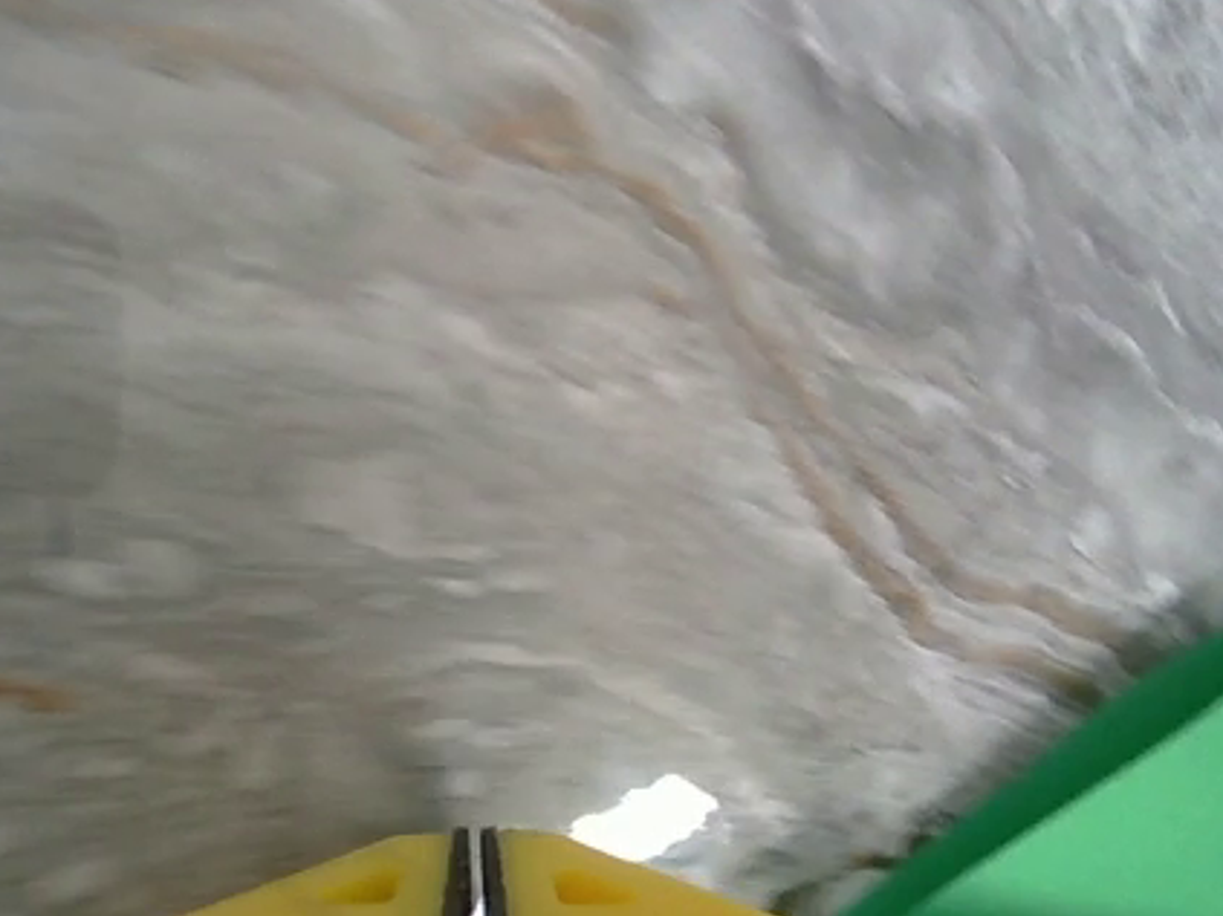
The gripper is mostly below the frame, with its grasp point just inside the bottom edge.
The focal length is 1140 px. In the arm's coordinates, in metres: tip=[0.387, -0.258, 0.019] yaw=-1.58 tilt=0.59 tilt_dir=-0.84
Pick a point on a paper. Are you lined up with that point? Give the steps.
Paper: at (1169, 902)
Spot straight below the gripper: (451, 872)
Offset right in the picture ≈ 0.090 m
Offset up in the picture ≈ -0.019 m
Picture right, in the arm's axes = (cos(yaw), sin(yaw)) = (cos(-1.58), sin(-1.58)) = (-0.009, -1.000)
Picture up, in the arm's axes = (-sin(yaw), cos(yaw)) = (1.000, -0.009)
Move = offset right × picture right + offset up × picture up = 0.090 × (-0.009, -1.000) + (-0.019) × (1.000, -0.009) = (-0.020, -0.090) m
Goal = tip + move = (0.387, -0.258) + (-0.020, -0.090) = (0.367, -0.348) m
Length of the move = √((-0.020)² + (-0.090)²) = 0.092 m
Lined up (within 0.02 m)? 0.092 ≥ 0.02, so no
